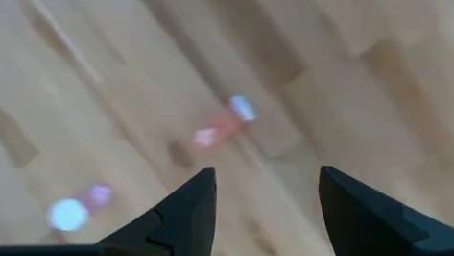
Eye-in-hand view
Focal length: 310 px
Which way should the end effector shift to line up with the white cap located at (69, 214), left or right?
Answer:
left
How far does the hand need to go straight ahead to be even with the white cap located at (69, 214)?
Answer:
about 17.8 centimeters
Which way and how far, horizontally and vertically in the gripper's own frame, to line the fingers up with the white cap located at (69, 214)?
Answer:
left 19.5 centimeters and down 14.5 centimeters
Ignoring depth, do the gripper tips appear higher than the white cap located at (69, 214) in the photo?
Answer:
yes
